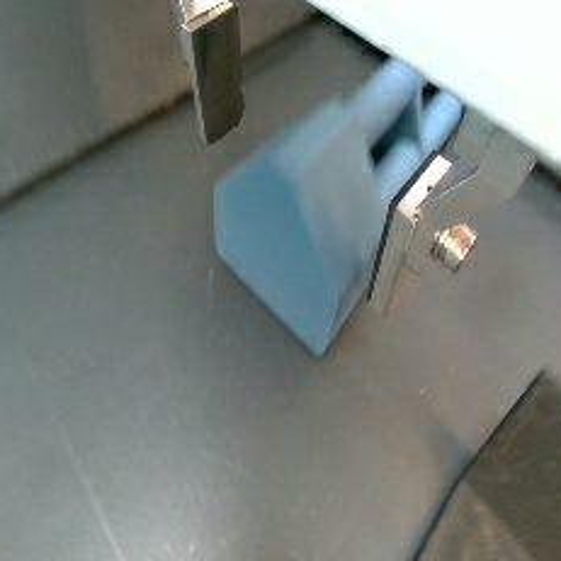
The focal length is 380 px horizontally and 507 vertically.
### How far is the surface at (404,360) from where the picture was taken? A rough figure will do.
Depth: 17 cm.

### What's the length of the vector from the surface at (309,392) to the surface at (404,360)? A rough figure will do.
That's roughly 4 cm.

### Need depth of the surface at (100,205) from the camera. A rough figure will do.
Estimated at 19 cm.

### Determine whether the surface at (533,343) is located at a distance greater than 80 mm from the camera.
yes

